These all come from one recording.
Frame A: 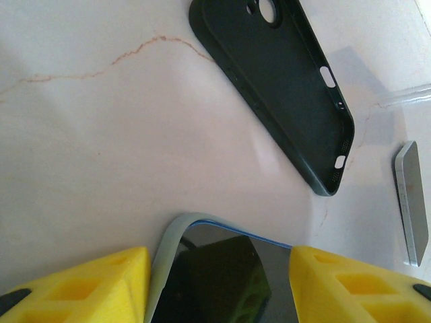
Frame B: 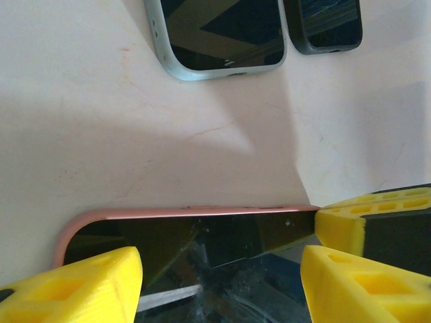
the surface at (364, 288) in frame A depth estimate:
7.1 cm
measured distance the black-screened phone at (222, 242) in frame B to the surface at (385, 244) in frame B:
7.4 cm
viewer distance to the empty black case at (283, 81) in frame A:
15.7 cm
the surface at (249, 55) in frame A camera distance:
13.8 cm
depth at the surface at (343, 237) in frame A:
20.6 cm
